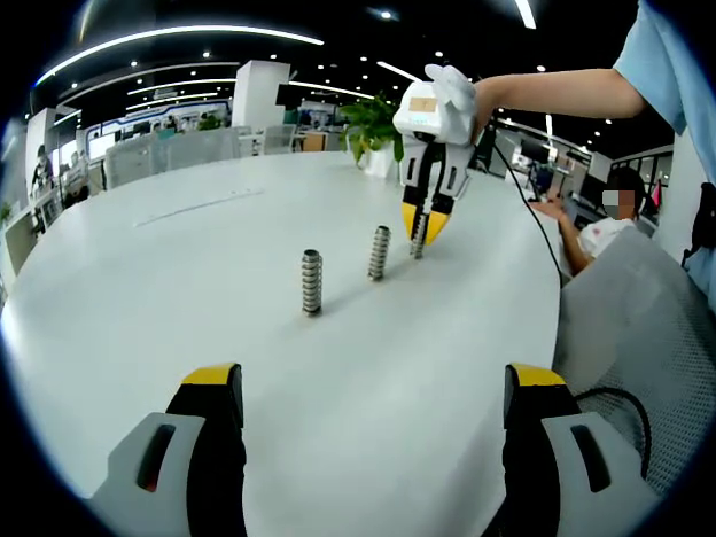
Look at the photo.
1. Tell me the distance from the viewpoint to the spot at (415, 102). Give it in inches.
7 in
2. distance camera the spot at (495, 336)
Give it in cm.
19 cm
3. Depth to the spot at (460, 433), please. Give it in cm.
12 cm
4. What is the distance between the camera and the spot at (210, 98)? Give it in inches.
161 in
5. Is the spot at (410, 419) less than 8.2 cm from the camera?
no
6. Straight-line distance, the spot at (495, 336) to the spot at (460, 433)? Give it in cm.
11 cm
